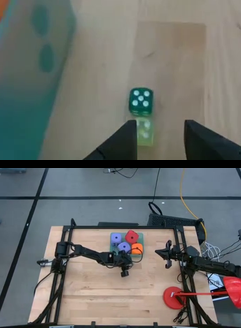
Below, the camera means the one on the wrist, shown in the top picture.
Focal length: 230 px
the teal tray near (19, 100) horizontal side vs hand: left
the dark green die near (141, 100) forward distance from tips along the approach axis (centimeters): 2.1
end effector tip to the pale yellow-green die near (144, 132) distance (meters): 0.020
